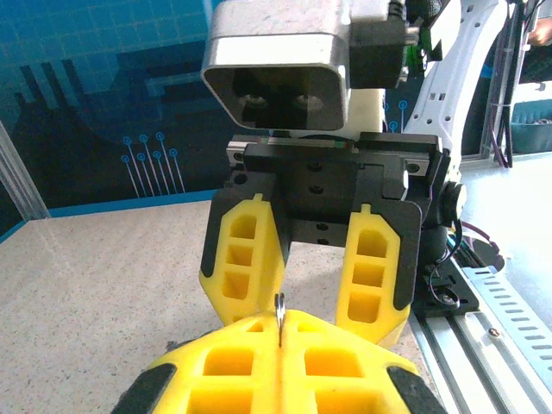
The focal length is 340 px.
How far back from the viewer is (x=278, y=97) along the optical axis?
110mm

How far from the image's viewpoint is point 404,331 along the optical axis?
0.35 metres

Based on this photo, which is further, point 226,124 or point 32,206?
point 32,206

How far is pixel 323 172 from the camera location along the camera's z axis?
0.15 meters

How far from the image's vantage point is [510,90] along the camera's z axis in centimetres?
61.0

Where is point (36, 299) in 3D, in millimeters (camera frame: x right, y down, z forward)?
(-350, 136, 486)

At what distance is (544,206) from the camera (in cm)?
51.2

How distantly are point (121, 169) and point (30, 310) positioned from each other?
0.36 meters

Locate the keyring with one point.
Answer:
[280,309]

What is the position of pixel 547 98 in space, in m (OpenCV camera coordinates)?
(0.537, -0.213, 0.658)

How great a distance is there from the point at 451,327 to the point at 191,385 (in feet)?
1.20

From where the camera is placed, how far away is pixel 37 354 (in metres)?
0.40

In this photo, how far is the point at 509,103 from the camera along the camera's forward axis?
618 millimetres

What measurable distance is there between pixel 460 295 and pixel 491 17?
0.993 feet

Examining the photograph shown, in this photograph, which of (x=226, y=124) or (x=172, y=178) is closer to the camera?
(x=226, y=124)

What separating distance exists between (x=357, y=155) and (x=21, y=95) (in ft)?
2.58

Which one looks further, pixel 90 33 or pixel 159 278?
pixel 90 33

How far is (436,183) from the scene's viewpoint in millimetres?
344
